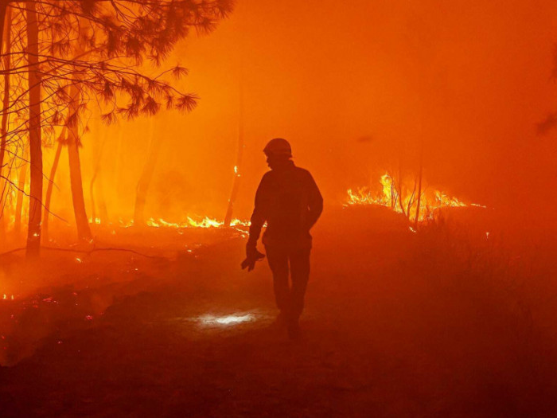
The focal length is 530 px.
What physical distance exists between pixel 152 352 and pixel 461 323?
3906mm

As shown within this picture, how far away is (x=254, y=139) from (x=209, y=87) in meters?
7.99

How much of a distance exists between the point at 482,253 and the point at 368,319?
7191 millimetres

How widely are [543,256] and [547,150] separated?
24.0 m

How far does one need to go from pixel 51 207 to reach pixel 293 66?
21680 millimetres

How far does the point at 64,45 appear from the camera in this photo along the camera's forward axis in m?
8.09

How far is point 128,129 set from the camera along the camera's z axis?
34112mm

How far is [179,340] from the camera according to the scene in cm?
631

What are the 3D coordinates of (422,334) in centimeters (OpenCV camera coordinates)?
(176, 153, 648)

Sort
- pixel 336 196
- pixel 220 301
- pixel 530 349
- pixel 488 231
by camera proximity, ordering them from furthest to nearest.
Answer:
pixel 336 196 → pixel 488 231 → pixel 220 301 → pixel 530 349

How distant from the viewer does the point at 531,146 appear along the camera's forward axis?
40.3m

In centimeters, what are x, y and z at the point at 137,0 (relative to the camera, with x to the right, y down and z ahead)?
(-200, -296, 764)

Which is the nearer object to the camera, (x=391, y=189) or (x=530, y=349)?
(x=530, y=349)

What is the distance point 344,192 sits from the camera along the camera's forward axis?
3612 cm

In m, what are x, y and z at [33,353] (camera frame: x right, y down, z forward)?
(-2.60, 1.54, 5.74)

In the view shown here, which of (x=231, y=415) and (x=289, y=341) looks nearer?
(x=231, y=415)

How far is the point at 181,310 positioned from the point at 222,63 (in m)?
17.9

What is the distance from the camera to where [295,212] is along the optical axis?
587 centimetres

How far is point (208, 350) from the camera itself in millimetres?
5887

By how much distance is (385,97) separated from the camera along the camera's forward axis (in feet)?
140

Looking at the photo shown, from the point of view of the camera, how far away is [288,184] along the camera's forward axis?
5866 mm

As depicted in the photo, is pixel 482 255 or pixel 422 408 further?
pixel 482 255

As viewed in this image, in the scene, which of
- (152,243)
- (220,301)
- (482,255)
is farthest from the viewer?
(152,243)
